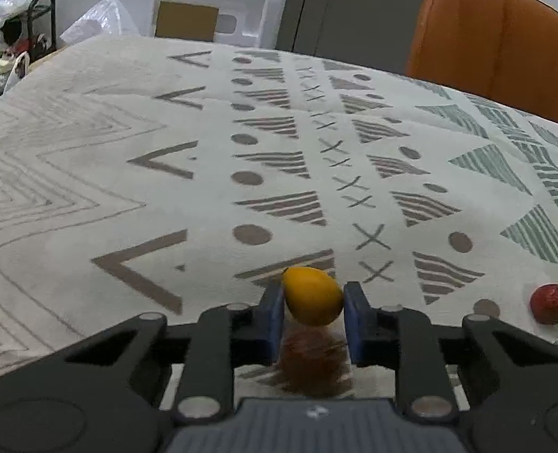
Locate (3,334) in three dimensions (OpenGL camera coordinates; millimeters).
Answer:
(-117, -47, -134)

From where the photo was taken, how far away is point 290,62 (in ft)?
1.256

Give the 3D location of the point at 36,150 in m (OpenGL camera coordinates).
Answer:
(-0.158, 0.045, -0.220)

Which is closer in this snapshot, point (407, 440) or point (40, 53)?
point (407, 440)

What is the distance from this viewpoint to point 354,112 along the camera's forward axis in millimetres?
323

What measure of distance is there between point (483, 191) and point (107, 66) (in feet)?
1.115

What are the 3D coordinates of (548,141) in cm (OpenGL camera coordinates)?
(31.9, 9.7, -38.7)

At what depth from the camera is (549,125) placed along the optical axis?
0.434 m

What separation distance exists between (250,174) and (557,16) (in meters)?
0.828

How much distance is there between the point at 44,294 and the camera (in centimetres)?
15.2

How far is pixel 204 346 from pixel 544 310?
0.648 ft

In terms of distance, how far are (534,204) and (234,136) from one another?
0.794ft

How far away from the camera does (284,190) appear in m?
0.229

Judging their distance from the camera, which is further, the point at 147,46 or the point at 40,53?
the point at 40,53

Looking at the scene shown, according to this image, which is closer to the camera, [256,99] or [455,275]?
[455,275]

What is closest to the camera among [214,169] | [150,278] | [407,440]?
[407,440]

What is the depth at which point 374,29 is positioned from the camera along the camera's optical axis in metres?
1.473

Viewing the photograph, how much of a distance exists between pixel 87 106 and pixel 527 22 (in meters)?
0.799

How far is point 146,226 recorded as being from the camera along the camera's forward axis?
190 mm

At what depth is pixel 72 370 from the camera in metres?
0.068

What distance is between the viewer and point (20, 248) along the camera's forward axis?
6.51 inches

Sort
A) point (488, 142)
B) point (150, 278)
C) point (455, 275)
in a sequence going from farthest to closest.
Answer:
point (488, 142), point (455, 275), point (150, 278)

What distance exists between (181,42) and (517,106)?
2.231 ft
